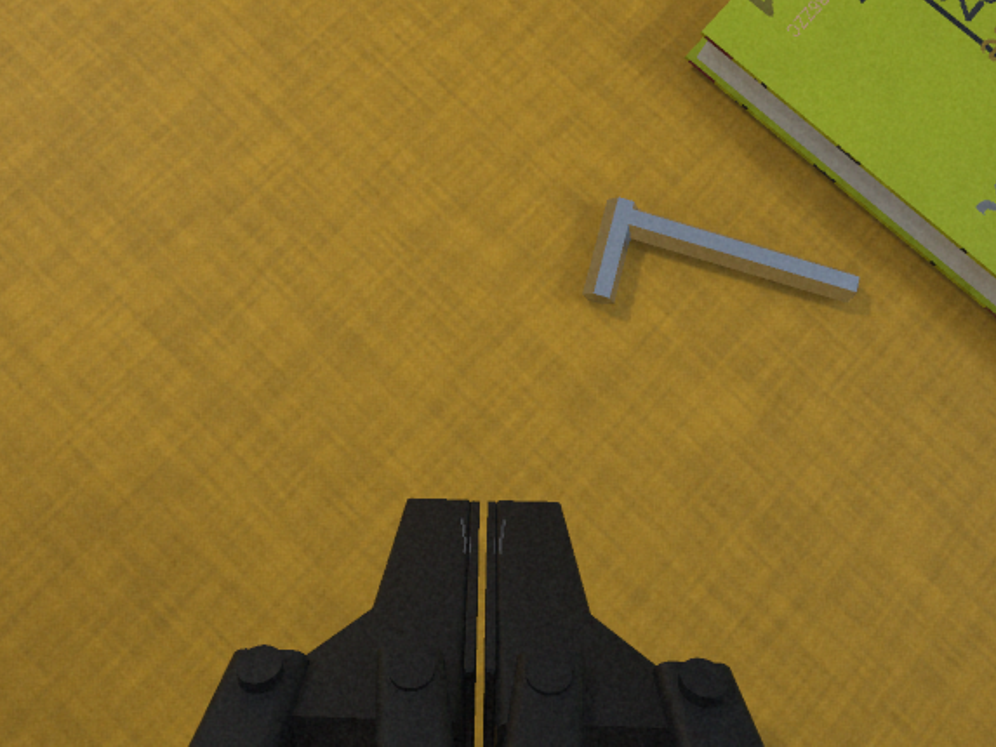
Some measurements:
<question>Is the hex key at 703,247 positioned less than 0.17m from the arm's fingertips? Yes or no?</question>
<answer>yes</answer>
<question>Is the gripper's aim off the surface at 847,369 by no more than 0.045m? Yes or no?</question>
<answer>no</answer>
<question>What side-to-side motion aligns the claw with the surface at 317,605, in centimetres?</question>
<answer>3.2cm left.</answer>
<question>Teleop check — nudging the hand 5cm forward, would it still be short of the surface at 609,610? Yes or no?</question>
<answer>no</answer>
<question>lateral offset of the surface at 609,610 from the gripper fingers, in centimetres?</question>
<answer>Roughly 2.5cm right.</answer>
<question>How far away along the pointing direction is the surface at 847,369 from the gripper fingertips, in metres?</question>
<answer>0.064m from the fingertips.</answer>
